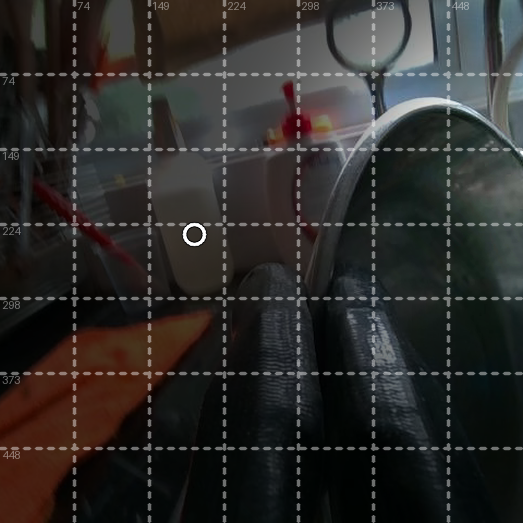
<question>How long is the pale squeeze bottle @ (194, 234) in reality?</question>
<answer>20.4 cm</answer>
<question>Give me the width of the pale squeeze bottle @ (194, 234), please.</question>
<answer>6.6 cm</answer>
